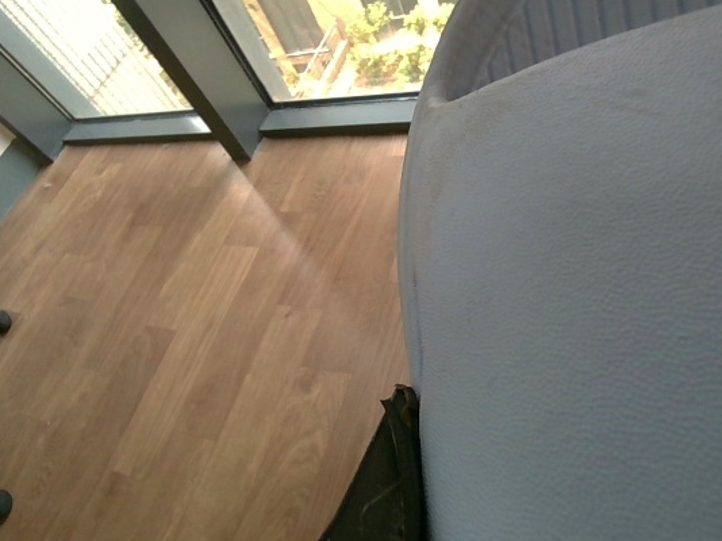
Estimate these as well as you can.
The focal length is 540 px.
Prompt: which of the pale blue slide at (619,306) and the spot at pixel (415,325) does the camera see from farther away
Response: The farther one is the spot at pixel (415,325).

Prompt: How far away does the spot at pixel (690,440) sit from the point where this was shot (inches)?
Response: It's roughly 2.5 inches from the lens.

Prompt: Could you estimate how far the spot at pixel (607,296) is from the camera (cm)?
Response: Looks like 6.5 centimetres.

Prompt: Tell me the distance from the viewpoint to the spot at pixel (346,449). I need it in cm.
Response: Close to 82.5 centimetres.

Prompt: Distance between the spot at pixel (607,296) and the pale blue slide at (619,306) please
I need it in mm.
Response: Somewhere around 2 millimetres.

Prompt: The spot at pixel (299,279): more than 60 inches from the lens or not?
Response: no

